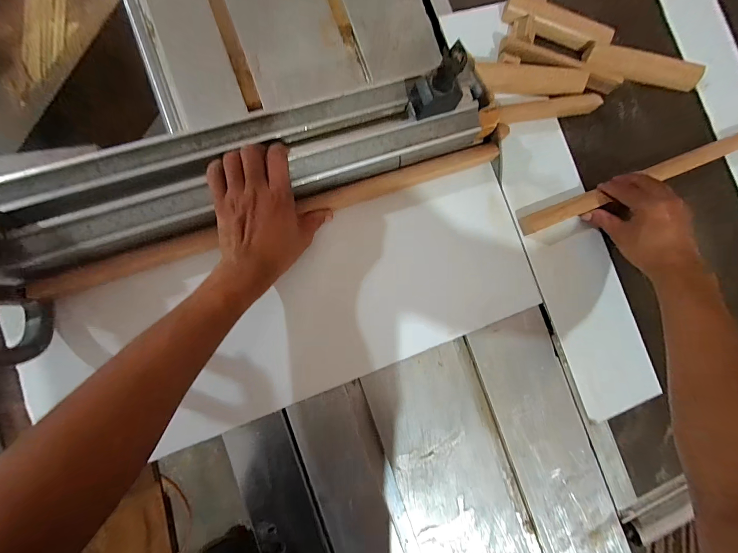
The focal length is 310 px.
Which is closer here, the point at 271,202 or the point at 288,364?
the point at 271,202

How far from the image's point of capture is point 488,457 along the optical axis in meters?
0.403

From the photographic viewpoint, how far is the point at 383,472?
389 millimetres

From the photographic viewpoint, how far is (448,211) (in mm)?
405

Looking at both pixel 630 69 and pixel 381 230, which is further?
pixel 630 69

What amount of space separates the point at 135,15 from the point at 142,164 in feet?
0.844

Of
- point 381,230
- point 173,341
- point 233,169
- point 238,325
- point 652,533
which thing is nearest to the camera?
point 173,341

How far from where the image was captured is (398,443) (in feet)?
1.273

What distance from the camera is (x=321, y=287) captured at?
15.51 inches

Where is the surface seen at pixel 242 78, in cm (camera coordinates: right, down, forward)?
(-16.1, -25.3, 40.0)

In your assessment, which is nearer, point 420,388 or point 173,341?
point 173,341

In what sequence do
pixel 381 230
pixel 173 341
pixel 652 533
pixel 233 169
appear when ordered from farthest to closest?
pixel 652 533 > pixel 381 230 > pixel 233 169 > pixel 173 341

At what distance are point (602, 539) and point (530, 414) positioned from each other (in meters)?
0.187

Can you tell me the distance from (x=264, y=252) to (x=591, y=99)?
0.491 metres

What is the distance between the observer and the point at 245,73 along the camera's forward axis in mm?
401

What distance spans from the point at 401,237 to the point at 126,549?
20.02 inches

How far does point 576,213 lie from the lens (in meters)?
0.432

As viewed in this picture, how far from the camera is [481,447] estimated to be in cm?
40.3

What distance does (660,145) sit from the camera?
19.07 inches

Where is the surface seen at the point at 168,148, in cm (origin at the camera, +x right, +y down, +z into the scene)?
(-20.6, -13.1, 32.0)

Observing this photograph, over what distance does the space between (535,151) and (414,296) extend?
0.884 ft

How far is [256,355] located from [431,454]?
0.249 m

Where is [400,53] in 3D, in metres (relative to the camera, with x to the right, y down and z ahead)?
(0.043, -0.309, 0.433)
